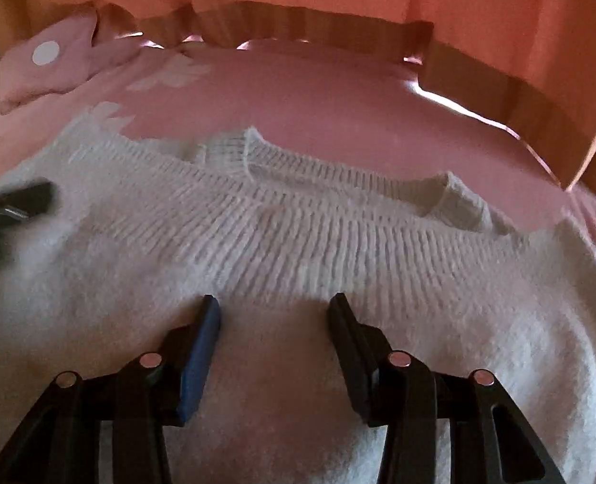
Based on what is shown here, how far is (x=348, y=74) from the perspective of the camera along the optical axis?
0.328m

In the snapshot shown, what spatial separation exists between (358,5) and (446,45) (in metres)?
0.112

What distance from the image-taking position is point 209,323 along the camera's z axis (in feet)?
0.321

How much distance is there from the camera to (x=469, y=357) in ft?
0.354

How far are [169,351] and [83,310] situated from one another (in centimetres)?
6.6

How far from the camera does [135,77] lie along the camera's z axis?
1.041 feet

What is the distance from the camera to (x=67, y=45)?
289mm

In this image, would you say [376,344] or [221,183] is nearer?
[376,344]

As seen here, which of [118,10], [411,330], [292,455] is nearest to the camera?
[292,455]

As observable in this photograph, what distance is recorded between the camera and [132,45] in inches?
13.60

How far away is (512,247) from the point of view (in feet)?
0.500

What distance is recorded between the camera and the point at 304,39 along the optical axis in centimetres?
32.7

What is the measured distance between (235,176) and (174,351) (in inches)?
4.83

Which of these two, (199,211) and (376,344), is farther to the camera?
(199,211)

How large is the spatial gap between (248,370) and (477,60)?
0.360 metres

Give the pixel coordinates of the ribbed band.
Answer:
[319,235]

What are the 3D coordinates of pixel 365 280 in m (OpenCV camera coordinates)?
(0.031, 0.018, 0.134)

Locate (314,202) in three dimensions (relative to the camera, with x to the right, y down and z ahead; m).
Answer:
(0.009, -0.022, 0.163)
